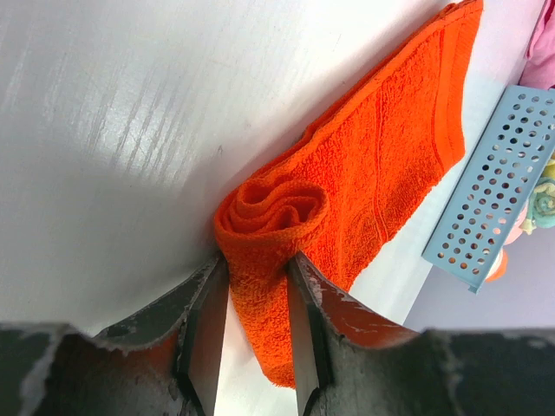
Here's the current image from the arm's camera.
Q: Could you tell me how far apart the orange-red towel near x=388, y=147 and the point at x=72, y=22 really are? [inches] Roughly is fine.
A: 7 inches.
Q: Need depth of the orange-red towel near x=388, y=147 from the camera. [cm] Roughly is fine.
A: 21 centimetres.
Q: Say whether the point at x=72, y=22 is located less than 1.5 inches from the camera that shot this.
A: No.
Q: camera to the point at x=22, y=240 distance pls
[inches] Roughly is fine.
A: 3 inches.
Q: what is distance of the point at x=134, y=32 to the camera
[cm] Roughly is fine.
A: 8 centimetres.
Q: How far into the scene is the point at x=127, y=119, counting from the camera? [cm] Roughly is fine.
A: 9 centimetres.
